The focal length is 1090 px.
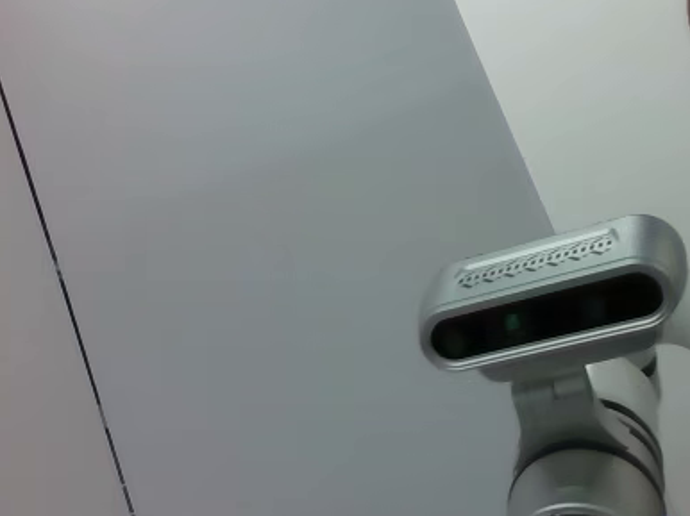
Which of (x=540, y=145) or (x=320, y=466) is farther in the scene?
(x=540, y=145)

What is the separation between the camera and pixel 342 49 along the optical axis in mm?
924

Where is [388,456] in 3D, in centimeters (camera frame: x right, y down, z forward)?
(3.5, 15.9, 87.3)

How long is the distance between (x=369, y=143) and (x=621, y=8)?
122.6 centimetres

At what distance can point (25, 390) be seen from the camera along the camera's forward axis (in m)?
0.857

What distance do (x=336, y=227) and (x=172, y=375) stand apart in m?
0.187

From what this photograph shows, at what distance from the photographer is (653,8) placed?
196.4cm

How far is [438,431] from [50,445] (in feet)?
1.002

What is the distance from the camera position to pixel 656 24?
6.420 feet

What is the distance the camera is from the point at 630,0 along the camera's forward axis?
1.977m

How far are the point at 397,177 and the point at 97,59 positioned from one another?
294 millimetres

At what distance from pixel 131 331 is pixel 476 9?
1.306 meters

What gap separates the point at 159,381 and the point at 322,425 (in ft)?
0.475

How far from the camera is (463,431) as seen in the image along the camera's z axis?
86.3 cm

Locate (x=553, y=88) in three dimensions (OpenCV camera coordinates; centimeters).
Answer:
(37.8, -30.9, 197.7)

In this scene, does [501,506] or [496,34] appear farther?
[496,34]

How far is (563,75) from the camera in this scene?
6.487 ft

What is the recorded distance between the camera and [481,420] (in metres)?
0.862

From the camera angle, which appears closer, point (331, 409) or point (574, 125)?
point (331, 409)

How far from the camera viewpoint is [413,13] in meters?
0.916

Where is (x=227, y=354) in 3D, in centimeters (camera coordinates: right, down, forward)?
(-9.8, 8.1, 91.0)
